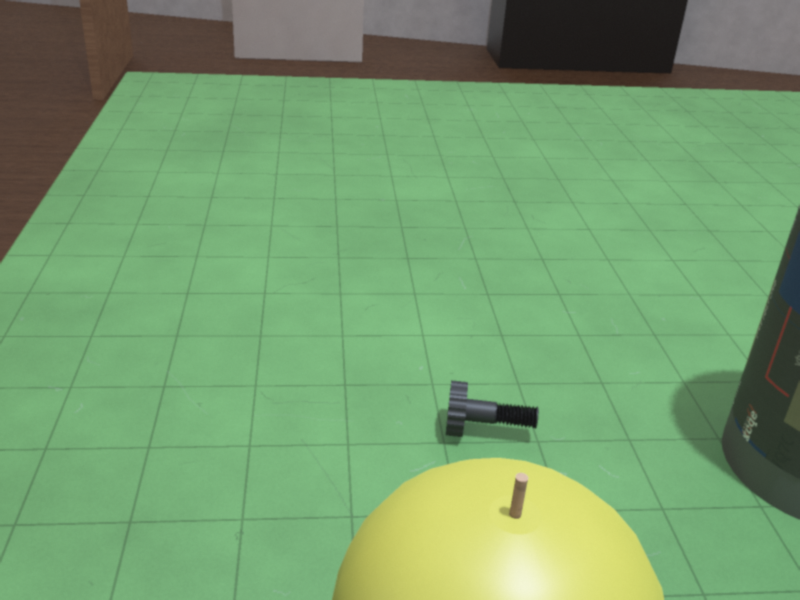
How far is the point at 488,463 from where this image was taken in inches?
7.34

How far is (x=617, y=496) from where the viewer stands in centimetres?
27.0

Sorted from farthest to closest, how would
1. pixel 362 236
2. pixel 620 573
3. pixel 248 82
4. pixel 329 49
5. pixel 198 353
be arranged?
pixel 329 49 > pixel 248 82 > pixel 362 236 > pixel 198 353 > pixel 620 573

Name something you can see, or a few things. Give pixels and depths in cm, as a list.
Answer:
- bolt (484, 411): 28.4 cm

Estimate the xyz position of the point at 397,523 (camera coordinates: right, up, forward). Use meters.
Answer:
(-0.001, -0.046, 0.172)

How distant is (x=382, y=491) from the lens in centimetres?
26.6

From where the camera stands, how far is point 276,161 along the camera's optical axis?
19.41 inches

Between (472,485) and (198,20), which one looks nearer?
(472,485)

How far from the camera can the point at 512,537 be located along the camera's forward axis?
0.162m

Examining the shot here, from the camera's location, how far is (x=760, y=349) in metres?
0.266

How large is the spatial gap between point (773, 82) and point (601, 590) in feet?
11.638

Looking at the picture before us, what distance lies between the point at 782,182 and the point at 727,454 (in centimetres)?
28.3

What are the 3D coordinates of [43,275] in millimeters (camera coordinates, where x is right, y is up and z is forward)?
(-158, 11, 367)

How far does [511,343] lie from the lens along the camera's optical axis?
0.342 meters

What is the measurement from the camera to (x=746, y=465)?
276 millimetres

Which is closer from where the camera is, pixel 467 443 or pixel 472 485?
pixel 472 485

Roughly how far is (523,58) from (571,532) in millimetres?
3227
